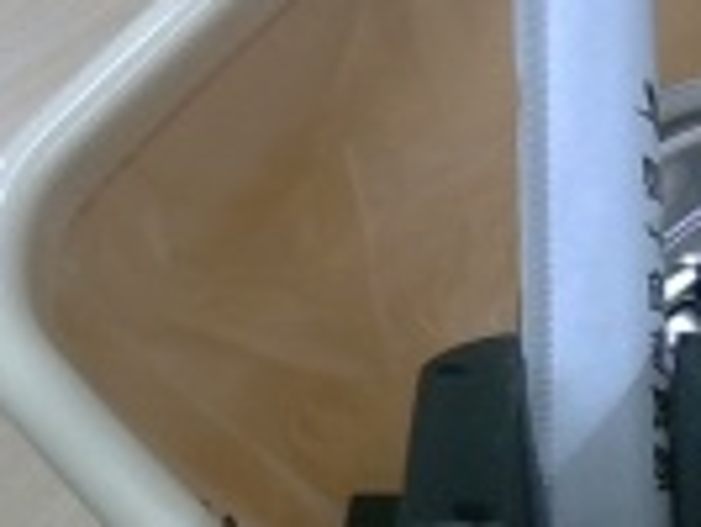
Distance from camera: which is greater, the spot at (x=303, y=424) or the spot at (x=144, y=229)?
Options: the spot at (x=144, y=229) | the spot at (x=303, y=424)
the spot at (x=303, y=424)
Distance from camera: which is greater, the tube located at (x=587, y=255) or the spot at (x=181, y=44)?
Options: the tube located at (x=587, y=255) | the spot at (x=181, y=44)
the spot at (x=181, y=44)
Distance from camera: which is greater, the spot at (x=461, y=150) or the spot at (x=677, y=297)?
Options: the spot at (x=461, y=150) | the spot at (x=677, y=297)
the spot at (x=461, y=150)
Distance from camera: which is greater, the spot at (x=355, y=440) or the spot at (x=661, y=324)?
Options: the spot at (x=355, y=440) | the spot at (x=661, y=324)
the spot at (x=355, y=440)
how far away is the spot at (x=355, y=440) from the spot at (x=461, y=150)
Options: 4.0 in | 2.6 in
2.6 in
